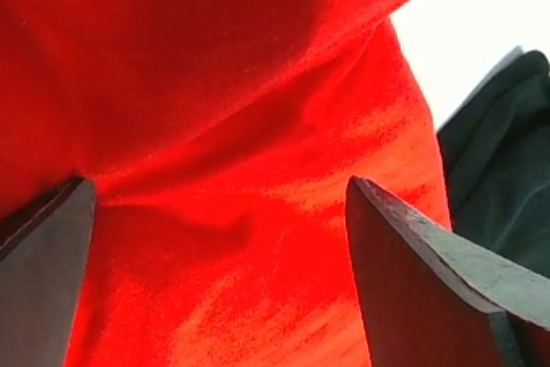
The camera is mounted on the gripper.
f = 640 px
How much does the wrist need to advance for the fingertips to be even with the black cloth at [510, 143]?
About 108 millimeters
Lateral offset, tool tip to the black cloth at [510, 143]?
Right 146 millimeters
